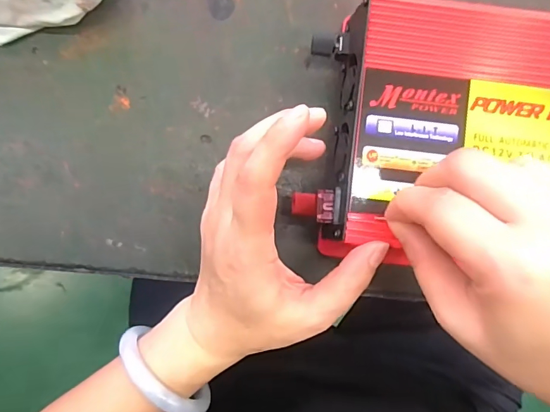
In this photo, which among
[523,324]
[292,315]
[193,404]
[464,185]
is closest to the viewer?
[523,324]

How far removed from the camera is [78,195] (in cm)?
28.6

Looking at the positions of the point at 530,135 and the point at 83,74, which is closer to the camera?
the point at 530,135

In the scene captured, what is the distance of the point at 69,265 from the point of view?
288 mm

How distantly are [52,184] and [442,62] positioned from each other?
0.857ft

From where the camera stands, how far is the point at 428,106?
240 millimetres

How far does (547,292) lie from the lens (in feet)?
0.546

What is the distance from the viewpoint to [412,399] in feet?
1.122

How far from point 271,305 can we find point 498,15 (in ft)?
0.665

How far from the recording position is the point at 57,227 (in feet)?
0.933

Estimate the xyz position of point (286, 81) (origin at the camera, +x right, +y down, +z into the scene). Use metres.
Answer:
(0.007, -0.090, 0.301)

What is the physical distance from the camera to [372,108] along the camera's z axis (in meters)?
0.237

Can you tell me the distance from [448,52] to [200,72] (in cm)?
15.8

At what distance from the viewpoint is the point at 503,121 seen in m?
0.246

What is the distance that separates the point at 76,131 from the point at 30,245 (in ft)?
0.283

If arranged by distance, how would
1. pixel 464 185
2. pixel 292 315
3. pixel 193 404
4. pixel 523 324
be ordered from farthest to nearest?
pixel 193 404, pixel 292 315, pixel 464 185, pixel 523 324

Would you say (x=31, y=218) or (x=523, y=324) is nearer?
(x=523, y=324)

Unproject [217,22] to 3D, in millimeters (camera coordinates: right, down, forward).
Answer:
(-42, -131, 294)

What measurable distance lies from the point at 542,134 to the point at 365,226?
0.367 feet

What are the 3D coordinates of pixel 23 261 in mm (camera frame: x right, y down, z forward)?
(-176, 38, 283)

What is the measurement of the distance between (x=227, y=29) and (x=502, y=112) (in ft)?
0.601

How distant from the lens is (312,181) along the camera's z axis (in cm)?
30.9

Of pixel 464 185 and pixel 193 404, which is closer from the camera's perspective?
pixel 464 185
